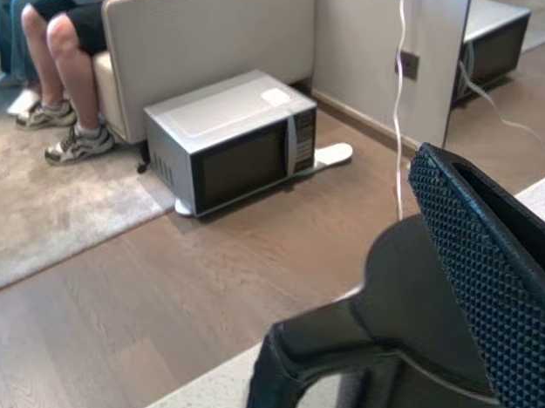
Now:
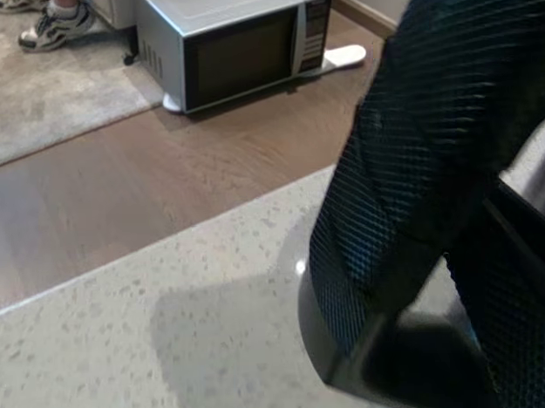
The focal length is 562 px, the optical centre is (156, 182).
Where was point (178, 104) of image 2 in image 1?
[188, 208]
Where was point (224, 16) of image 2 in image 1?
[223, 132]
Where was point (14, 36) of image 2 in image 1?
[38, 151]
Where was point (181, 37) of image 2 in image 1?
[188, 154]
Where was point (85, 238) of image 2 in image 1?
[116, 337]
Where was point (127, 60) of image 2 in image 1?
[140, 169]
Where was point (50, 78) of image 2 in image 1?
[72, 189]
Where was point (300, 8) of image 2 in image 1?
[289, 120]
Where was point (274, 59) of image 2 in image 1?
[270, 163]
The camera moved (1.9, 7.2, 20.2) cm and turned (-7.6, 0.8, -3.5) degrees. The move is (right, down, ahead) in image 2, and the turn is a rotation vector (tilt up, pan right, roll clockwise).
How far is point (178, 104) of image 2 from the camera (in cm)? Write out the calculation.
Match in image 1: (188, 208)
Lens distortion: small
With the camera's turn undone = (188, 208) rotated by (7.6, -0.8, 3.5) degrees = (181, 135)
Parallax in y = 135 - 104 = 31 px
Pixels from centre = 135 - 182 = -47 px
Depth = (focal length · move down - pixels from centre · move ahead) / parallax = (562 · 7.2 - (-47) · 20.2) / 31 = (4046.4 - (-949.4)) / 31 = 4995.8 / 31 = 161.2 cm
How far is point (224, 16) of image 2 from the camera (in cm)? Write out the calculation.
Match in image 1: (223, 132)
Lens distortion: small
With the camera's turn undone = (223, 132) rotated by (7.6, -0.8, 3.5) degrees = (222, 60)
Parallax in y = 60 - 16 = 44 px
Pixels from centre = 60 - 182 = -122 px
Depth = (focal length · move down - pixels from centre · move ahead) / parallax = (562 · 7.2 - (-122) · 20.2) / 44 = (4046.4 - (-2464.4)) / 44 = 6510.8 / 44 = 148.0 cm
